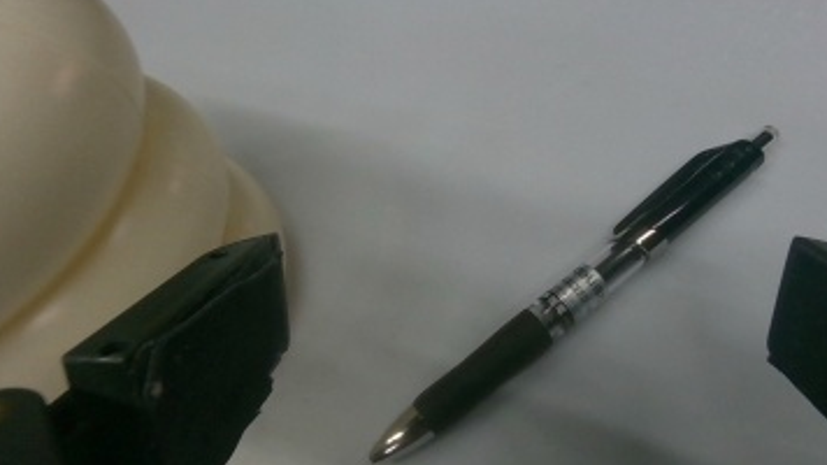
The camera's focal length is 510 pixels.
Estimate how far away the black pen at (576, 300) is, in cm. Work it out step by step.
Real size: about 1.1 cm
Opposite edges: (561, 283), (586, 312)
Apparent size = sqrt((586 - 561)^2 + (312 - 283)^2) = 38 px
Distance from the camera = focal length * real size / apparent size = 510 * 1.1 / 38 = 14.8 cm
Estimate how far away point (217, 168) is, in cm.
12.4
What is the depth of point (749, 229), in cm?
14.7
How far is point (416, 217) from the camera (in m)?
0.167
